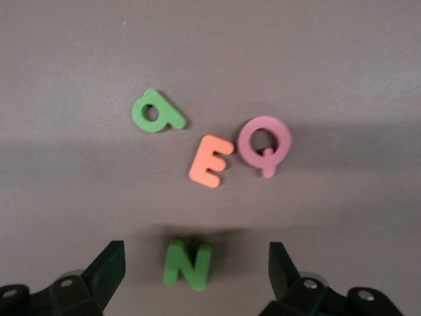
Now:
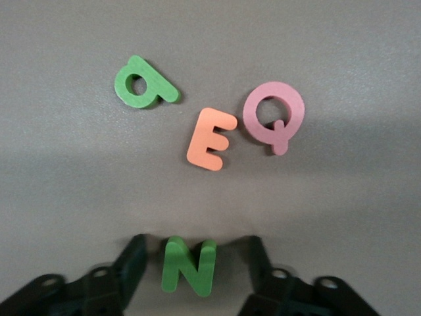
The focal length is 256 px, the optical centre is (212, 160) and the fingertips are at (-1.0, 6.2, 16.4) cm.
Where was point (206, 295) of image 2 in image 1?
[201, 289]
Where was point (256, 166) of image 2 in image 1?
[248, 184]
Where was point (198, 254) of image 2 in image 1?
[196, 255]
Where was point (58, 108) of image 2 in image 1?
[84, 126]
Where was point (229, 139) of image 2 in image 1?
[226, 161]
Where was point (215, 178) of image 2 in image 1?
[213, 192]
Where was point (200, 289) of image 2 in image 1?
[196, 286]
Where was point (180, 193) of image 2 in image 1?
[183, 203]
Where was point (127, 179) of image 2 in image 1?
[139, 189]
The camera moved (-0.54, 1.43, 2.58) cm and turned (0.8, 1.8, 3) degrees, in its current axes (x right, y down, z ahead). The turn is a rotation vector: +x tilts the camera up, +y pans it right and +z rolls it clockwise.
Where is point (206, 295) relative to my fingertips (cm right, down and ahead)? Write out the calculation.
In image 1: (201, 289)
Lens distortion: small
Without the rotation = (201, 289) rotated by (-0.8, -1.8, -3) degrees = (200, 294)
Parallax in x = 200 - 206 = -6 px, too small to triangulate
Depth: about 15.0 cm
Right of the camera = (x - centre x) * depth / focal length = (206 - 212) * 15.0 / 256 = -0.4 cm
Down from the camera = (y - centre y) * depth / focal length = (295 - 160) * 15.0 / 256 = 7.9 cm
From the fingertips = (right, down, depth) - fingertips = (-0.4, 7.9, 15.0) - (-1.0, 6.2, 16.4) = (0.6, 1.7, -1.4) cm
Would the fingertips close on that exact spot? maybe
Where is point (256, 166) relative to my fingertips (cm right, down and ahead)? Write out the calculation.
In image 1: (248, 184)
Lens distortion: small
Without the rotation = (248, 184) rotated by (-0.8, -1.8, -3) degrees = (241, 186)
Parallax in y = 186 - 166 = 20 px
Pixels from centre = 186 - 160 = 26 px
Depth = (focal length * move down - pixels from centre * move ahead) / parallax = (256 * 1.43 - 26 * 2.58) / 20 = (366.08 - 67.08) / 20 = 299 / 20 = 14.9 cm
Right of the camera = (x - centre x) * depth / focal length = (256 - 212) * 14.9 / 256 = 2.6 cm
Down from the camera = (y - centre y) * depth / focal length = (166 - 160) * 14.9 / 256 = 0.3 cm
From the fingertips = (right, down, depth) - fingertips = (2.6, 0.3, 14.9) - (-1.0, 6.2, 16.4) = (3.6, -5.9, -1.5) cm
Would the fingertips close on that exact spot? no
